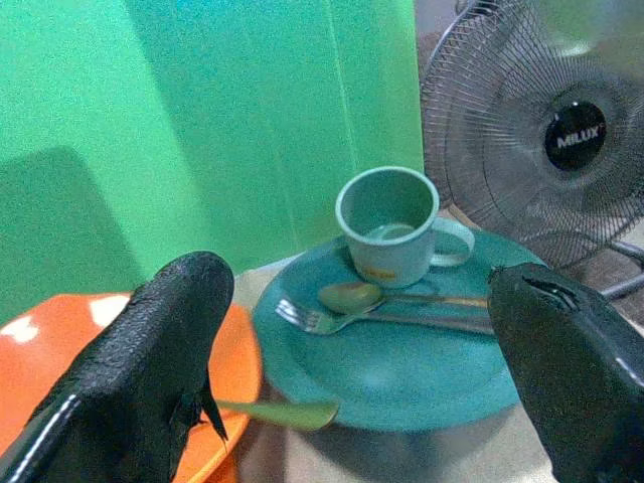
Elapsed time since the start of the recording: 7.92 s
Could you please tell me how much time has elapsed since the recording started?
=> The elapsed time is 7.92 s.
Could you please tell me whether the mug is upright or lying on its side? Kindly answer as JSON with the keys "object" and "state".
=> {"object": "mug", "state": "upright"}
How far is the spot at pixel (160, 444) from where the picture was taken (centimetres)?
=> 6.7
The teal mug at (391, 226) — depth (centimetres)?
=> 36.0
Ranking the teal plate at (401, 366) and the spot at pixel (173, 447) by distance from the camera, which comes out farther?
=> teal plate at (401, 366)
Which of the spot at pixel (533, 193) or the spot at pixel (299, 460) is the shorter distance from the camera?
=> spot at pixel (299, 460)
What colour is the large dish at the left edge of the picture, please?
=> The dish is orange.
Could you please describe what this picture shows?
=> Two dark gripper fingers are in front of a teal plate holding a pale green mug, a spoon and a fork, with an orange dish and a green spoon at the left, a green panel behind and a fan at the right.
